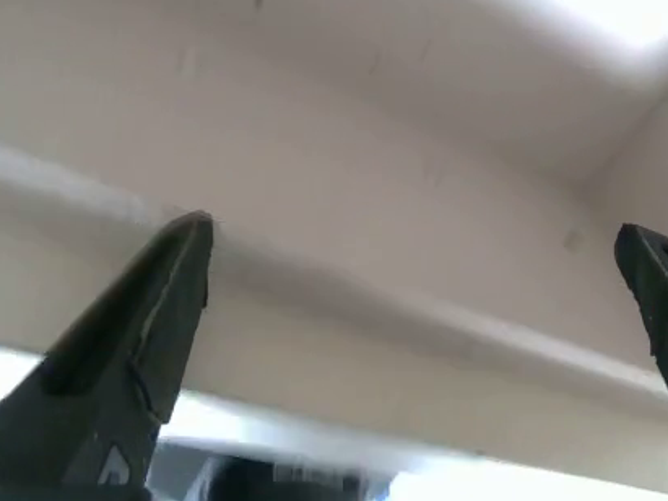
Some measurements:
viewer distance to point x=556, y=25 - 23.2 centimeters
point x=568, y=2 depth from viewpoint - 22.6 centimeters
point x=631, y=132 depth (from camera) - 26.2 centimeters
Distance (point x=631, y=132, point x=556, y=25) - 7.3 centimeters
